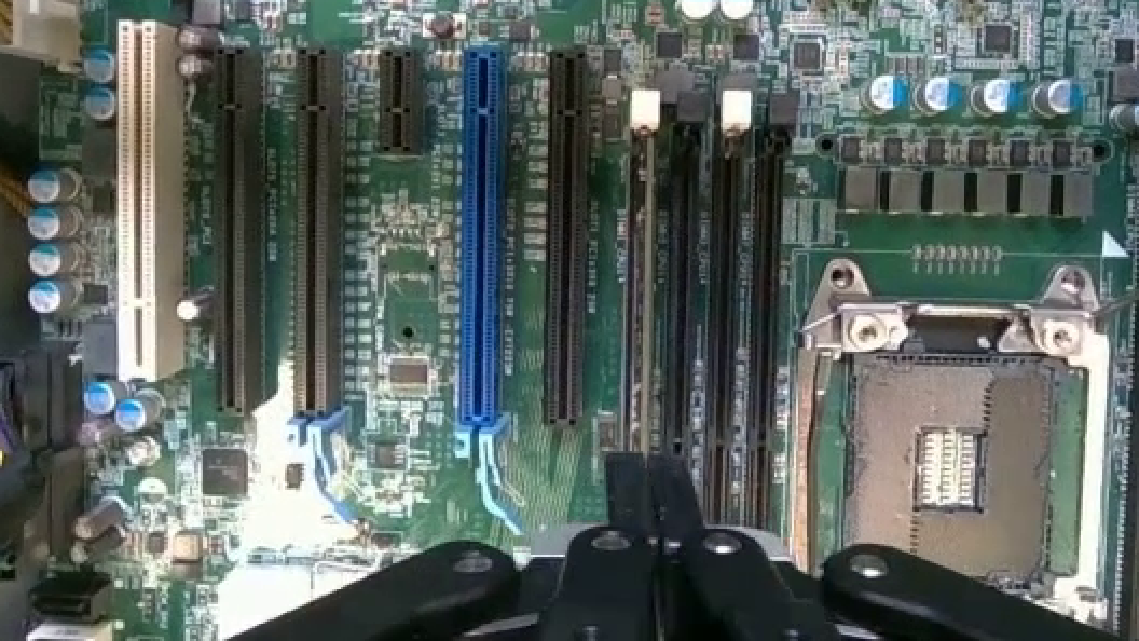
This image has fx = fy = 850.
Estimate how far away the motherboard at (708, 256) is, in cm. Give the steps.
Physical size ≈ 26.8 cm
Endpoints: (39, 285), (1136, 239)
Size in the image = √((1136 − 39)² + (285 − 239)²) = 1098 px
Depth = focal length × physical size / size in the image = 850 × 26.8 / 1098 = 20.7 cm
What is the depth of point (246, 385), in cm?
20.8
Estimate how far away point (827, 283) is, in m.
0.207
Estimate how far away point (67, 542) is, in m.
0.209
